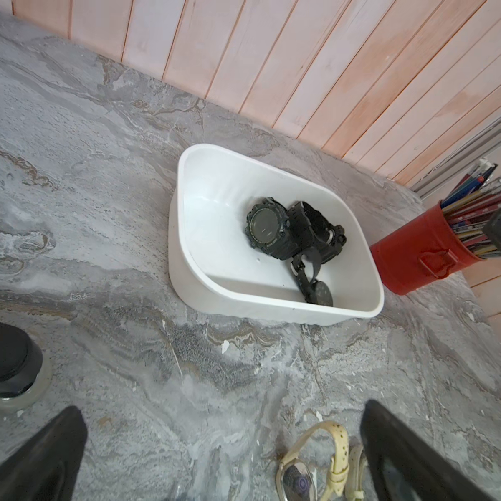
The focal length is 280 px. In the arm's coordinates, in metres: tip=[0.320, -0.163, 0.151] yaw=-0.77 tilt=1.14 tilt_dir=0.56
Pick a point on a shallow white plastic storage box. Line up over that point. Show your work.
Shallow white plastic storage box: at (217, 188)
Where the gripper would land: (133, 442)
Offset right in the image ≈ 0.048 m
Offset up in the image ≈ 0.233 m
Image right, in the arm's axes = (cos(yaw), sin(yaw)) = (cos(-0.77), sin(-0.77)) = (0.718, -0.696)
Image up, in the arm's axes = (-sin(yaw), cos(yaw)) = (0.696, 0.718)
Move = offset right × image right + offset up × image up = 0.048 × (0.718, -0.696) + 0.233 × (0.696, 0.718) = (0.197, 0.134) m
Target = tip + move = (0.320, -0.163) + (0.197, 0.134) = (0.517, -0.029) m
Length of the move = √(0.197² + 0.134²) = 0.238 m
Lined up before the move (within 0.02 m)? 0.238 ≥ 0.02, so no
